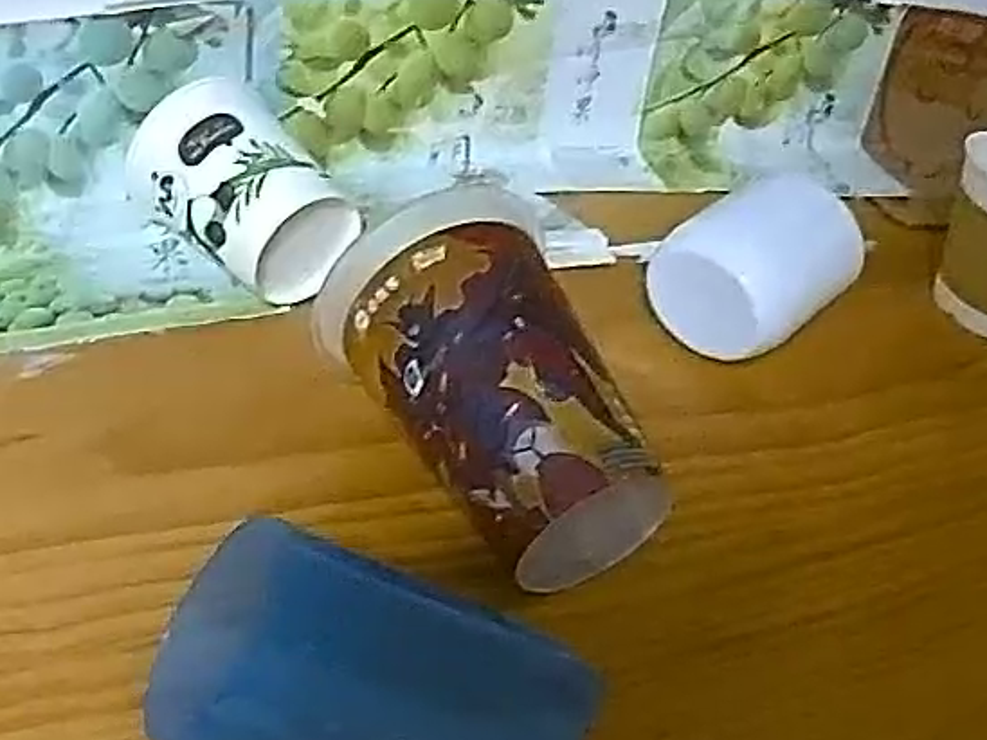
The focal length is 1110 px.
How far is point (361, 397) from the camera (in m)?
0.411
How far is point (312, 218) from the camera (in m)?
0.416
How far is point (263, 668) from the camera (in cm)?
25.6
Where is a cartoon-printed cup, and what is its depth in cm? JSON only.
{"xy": [445, 303], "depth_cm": 33.6}
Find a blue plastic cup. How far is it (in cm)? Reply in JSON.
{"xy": [316, 677], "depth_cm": 25.5}
